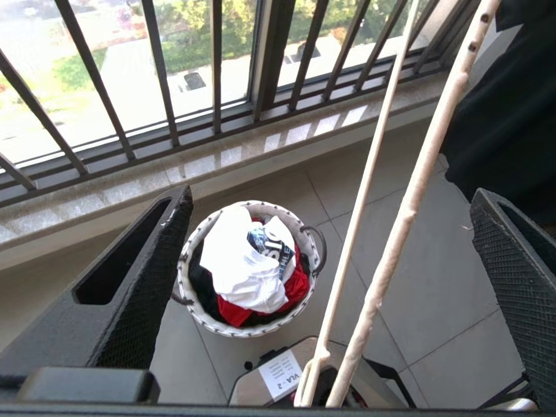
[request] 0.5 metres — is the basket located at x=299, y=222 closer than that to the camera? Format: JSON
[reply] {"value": false}
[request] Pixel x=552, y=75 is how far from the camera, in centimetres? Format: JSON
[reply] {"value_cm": 64.2}
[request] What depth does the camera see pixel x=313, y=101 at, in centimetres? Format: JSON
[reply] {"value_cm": 121.4}
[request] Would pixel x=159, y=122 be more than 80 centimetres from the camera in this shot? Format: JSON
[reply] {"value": true}
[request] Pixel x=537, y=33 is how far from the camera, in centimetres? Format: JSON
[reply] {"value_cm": 63.4}
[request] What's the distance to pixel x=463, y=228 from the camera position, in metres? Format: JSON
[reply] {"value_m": 1.506}
